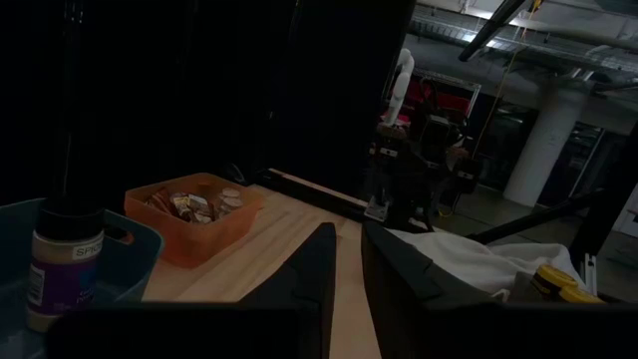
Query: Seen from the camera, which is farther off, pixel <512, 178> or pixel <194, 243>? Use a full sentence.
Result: Between pixel <194, 243> and pixel <512, 178>, the one that lies farther from the camera is pixel <512, 178>.
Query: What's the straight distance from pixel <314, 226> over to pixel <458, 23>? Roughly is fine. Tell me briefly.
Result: Straight-line distance, pixel <314, 226> to pixel <458, 23>: 4.2 meters.
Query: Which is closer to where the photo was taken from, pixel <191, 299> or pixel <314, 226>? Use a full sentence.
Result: The nearer to the camera, of pixel <191, 299> and pixel <314, 226>, is pixel <191, 299>.
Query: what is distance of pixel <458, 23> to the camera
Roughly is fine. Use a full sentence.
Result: From the lens, pixel <458, 23> is about 3.9 meters away.
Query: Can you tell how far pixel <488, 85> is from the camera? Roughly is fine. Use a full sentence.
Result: Seen from the camera, pixel <488, 85> lies at a depth of 4.3 meters.
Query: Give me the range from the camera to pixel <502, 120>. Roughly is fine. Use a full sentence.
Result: The distance from the camera to pixel <502, 120> comes out to 4.3 meters.
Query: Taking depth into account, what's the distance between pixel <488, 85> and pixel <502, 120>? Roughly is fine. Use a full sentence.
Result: The distance separating pixel <488, 85> and pixel <502, 120> is roughly 0.5 meters.
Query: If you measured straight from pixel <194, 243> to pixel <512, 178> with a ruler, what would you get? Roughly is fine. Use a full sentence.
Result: A straight line from pixel <194, 243> to pixel <512, 178> would be 4.8 meters long.
